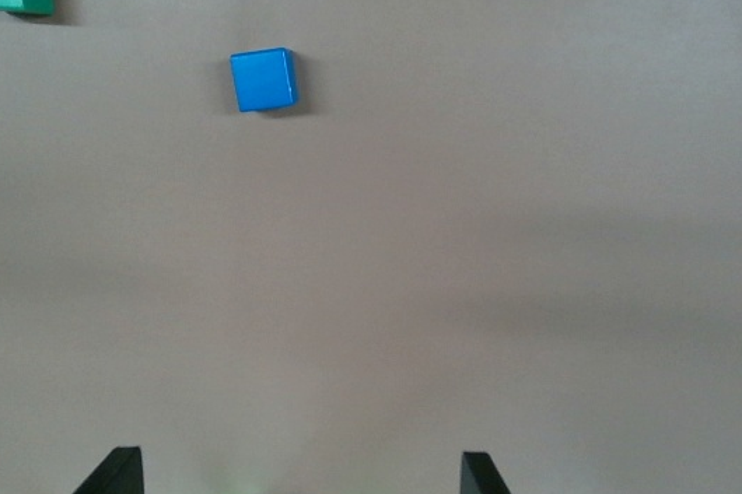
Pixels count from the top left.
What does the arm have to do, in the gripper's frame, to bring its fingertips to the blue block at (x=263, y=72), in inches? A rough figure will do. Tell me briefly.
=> About 2 inches left, 8 inches up and 14 inches forward.
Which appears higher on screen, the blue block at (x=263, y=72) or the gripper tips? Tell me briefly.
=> The blue block at (x=263, y=72) is higher in the image.
